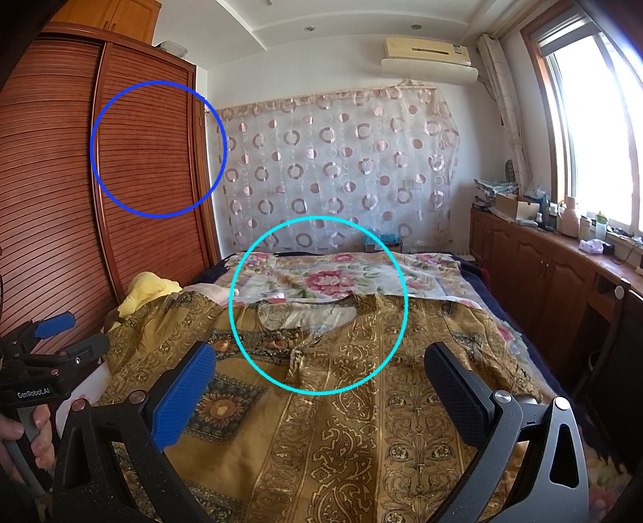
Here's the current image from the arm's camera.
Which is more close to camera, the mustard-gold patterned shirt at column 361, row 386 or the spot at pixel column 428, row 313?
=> mustard-gold patterned shirt at column 361, row 386
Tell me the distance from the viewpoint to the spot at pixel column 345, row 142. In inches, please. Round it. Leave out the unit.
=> 72
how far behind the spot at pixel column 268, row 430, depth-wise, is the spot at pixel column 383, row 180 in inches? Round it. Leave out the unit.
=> 67
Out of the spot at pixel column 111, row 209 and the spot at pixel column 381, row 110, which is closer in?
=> spot at pixel column 111, row 209
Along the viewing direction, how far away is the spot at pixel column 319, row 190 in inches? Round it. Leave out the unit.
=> 79
